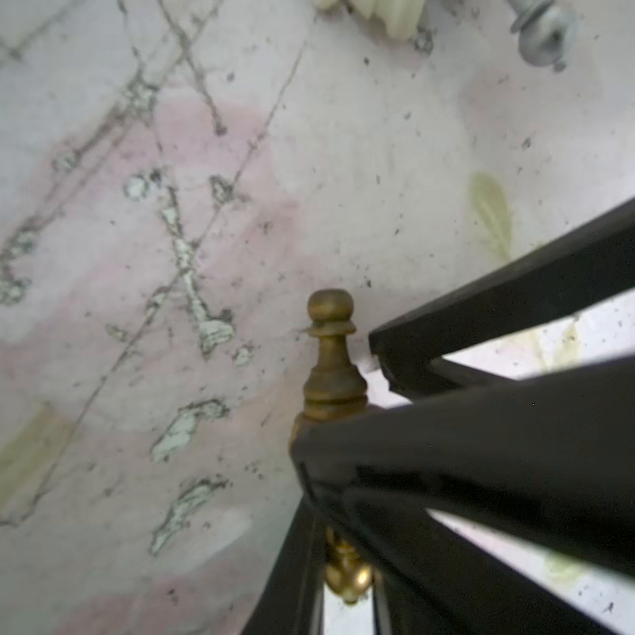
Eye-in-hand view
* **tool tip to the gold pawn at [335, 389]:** 3.9 cm
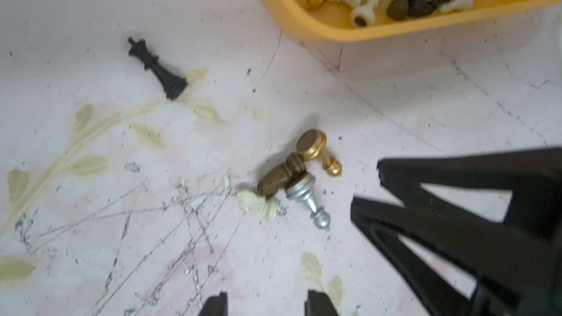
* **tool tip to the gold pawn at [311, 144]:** 15.1 cm
